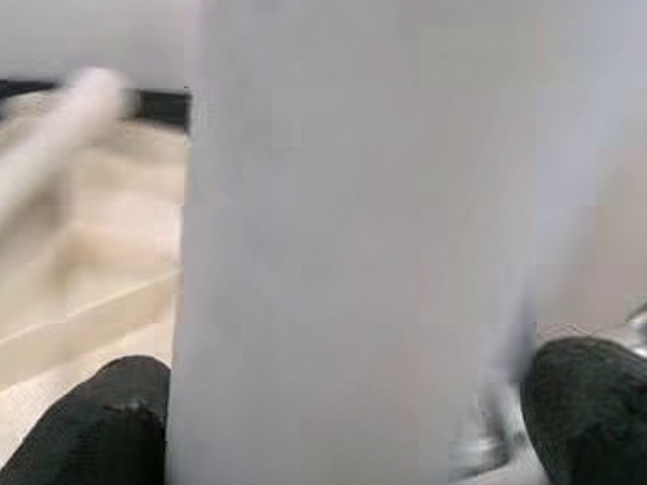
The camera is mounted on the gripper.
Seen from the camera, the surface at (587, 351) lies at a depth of 3 in.
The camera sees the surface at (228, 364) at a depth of 3 in.
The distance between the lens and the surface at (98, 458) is 3 in.
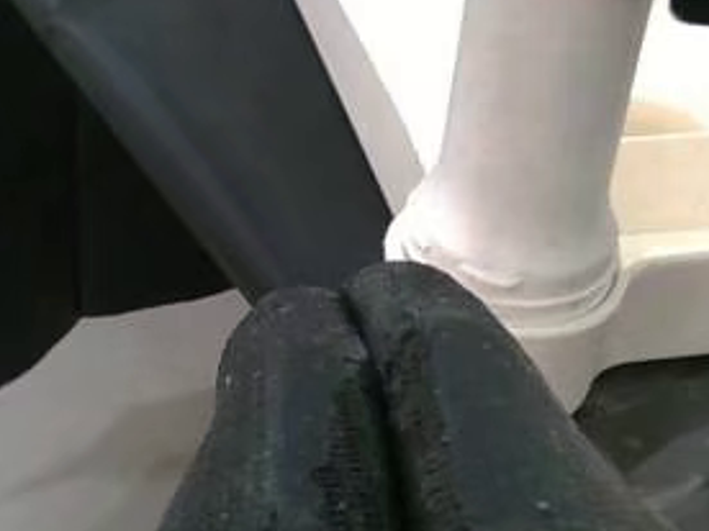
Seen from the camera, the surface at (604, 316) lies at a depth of 9 in.
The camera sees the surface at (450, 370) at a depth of 3 in.
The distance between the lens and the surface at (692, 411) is 9 in.
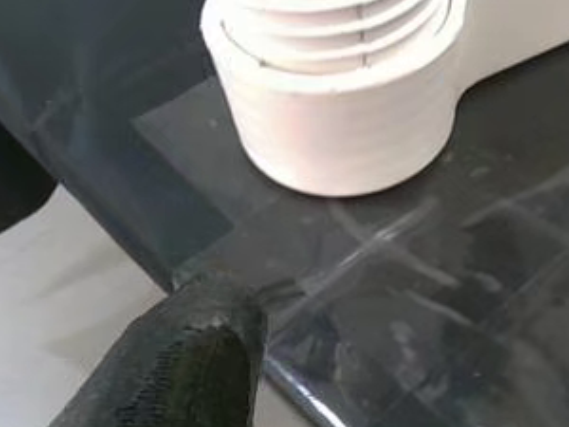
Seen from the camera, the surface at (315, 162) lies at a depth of 7 in.
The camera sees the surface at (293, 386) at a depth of 7 in.
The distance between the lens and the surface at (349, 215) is 8 in.
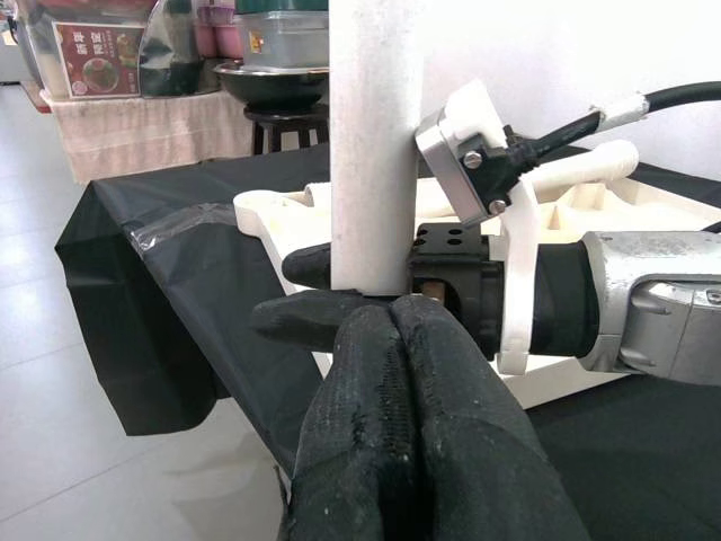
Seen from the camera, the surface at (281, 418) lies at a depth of 10 in.
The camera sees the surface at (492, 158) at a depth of 6 in.
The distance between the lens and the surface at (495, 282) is 7 in.
